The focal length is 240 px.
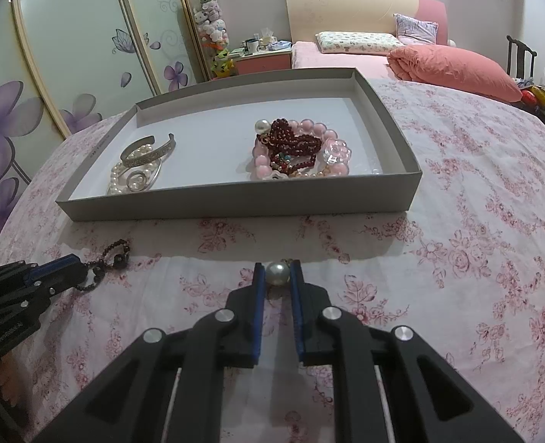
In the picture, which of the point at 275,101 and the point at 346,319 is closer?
the point at 346,319

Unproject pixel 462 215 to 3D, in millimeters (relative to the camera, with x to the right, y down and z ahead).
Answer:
(138, -3, 129)

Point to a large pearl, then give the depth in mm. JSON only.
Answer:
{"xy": [277, 273], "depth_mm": 121}

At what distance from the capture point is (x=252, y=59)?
5.050 feet

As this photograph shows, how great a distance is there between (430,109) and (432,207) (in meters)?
0.17

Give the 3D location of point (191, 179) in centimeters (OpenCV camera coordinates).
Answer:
(-7.1, -3.6, 19.4)

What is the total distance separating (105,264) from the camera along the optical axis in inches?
6.01

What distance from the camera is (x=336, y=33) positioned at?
54.48 inches

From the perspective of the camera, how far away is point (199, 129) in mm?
249

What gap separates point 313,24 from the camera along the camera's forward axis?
143.2 centimetres

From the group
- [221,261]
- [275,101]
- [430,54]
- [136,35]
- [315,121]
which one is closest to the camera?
[221,261]

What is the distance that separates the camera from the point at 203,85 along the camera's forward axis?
0.895 ft

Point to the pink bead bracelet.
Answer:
(330,135)

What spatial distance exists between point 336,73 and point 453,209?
213 mm

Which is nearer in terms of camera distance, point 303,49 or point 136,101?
point 136,101

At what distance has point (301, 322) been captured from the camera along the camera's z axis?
7.8 cm

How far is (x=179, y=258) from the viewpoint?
0.15 m

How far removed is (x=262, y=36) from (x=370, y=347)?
7.426ft

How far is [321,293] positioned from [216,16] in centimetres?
216.8
